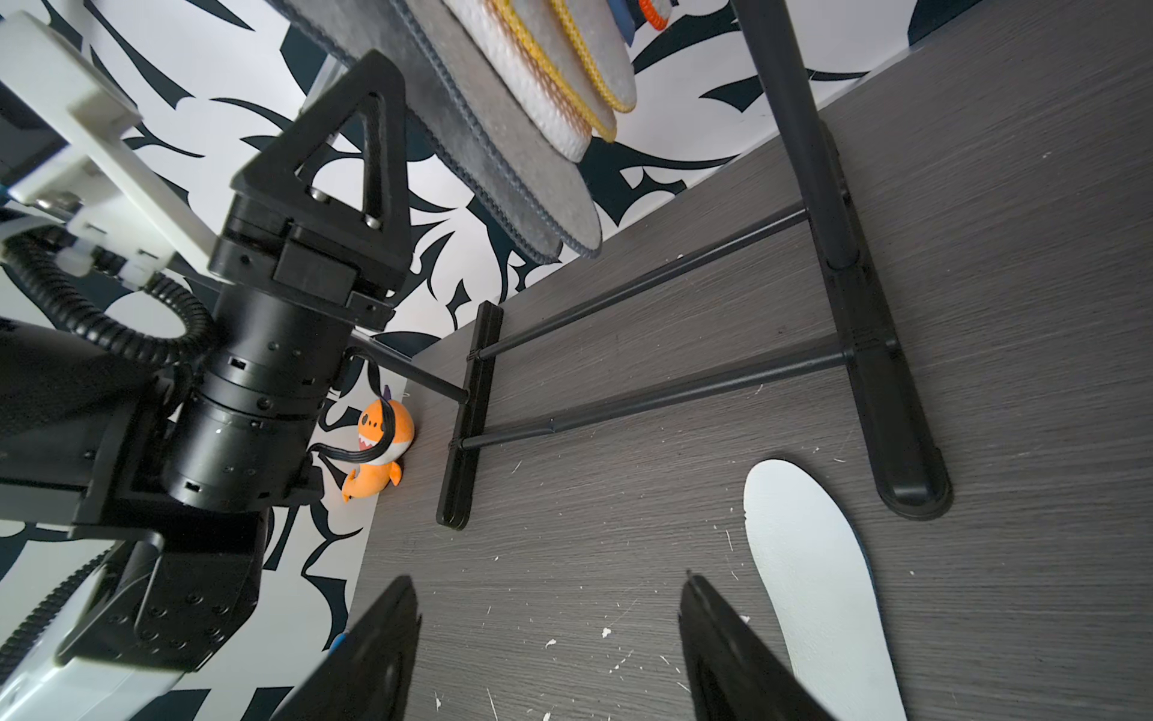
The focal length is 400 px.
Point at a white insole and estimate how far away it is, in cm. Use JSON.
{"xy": [802, 539], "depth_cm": 31.4}
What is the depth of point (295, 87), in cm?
52.0
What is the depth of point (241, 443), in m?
0.19
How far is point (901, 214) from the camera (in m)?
0.36
